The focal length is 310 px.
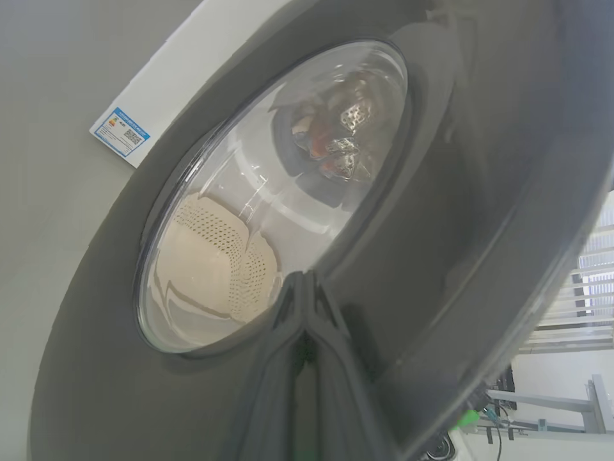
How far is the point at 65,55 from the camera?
58.2 cm

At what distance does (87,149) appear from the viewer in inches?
22.72

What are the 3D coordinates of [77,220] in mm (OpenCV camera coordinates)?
(-397, -17, 535)

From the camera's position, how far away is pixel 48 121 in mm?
539

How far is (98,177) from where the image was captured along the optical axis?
22.88 inches

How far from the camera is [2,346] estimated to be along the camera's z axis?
417mm

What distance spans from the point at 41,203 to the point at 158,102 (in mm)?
254

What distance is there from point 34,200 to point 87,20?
40.0 centimetres

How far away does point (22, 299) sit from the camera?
0.451 metres

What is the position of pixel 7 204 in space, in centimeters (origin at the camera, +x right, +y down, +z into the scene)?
(-46.1, -4.0, 46.6)

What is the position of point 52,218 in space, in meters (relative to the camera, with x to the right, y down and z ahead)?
(-0.420, -0.019, 0.508)

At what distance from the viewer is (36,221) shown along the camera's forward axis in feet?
1.610

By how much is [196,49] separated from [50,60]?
378 millimetres

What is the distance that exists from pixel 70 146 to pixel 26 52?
0.620 ft

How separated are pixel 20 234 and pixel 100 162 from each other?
186mm

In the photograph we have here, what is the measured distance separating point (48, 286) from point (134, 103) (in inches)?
12.60

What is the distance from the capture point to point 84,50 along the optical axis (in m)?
0.602

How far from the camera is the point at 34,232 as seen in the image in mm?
483
